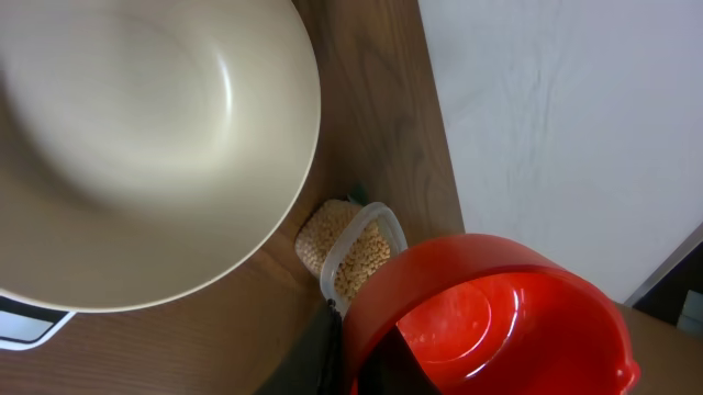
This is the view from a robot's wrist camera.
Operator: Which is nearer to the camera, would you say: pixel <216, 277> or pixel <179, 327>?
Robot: The nearer one is pixel <216, 277>.
